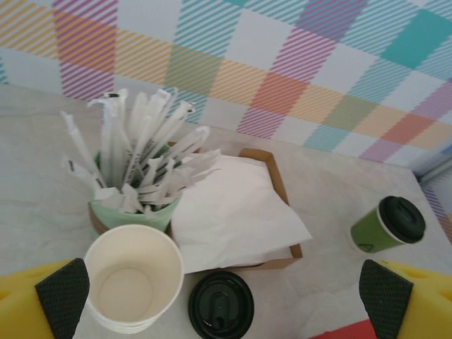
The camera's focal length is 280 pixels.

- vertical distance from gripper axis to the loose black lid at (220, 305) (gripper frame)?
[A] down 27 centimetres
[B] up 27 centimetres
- [A]
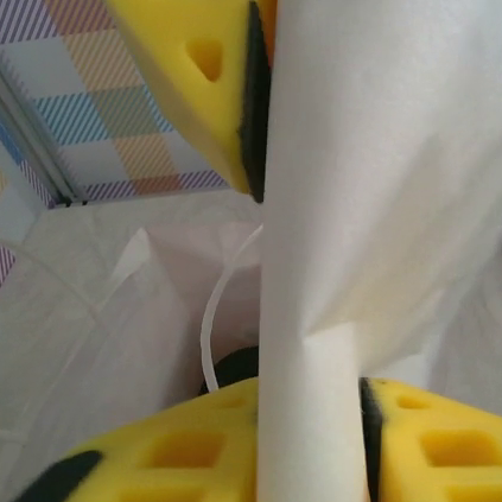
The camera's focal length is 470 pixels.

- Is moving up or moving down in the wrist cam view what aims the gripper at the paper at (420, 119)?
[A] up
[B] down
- [A]
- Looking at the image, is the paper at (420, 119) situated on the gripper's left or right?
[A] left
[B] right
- [B]
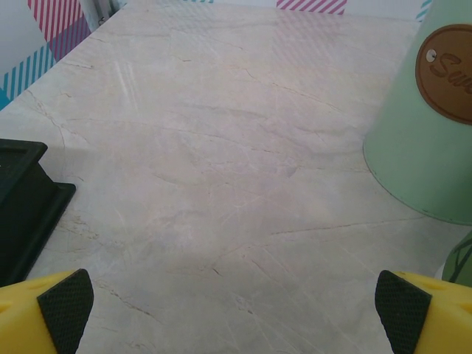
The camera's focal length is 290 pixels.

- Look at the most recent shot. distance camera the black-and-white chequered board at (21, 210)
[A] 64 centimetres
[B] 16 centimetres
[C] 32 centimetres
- [B]
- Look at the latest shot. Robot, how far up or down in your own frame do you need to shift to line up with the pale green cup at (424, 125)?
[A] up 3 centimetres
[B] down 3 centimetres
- [A]
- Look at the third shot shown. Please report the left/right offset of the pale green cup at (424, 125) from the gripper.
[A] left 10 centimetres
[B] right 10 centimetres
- [B]
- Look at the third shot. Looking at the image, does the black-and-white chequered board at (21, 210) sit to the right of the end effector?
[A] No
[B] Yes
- [A]
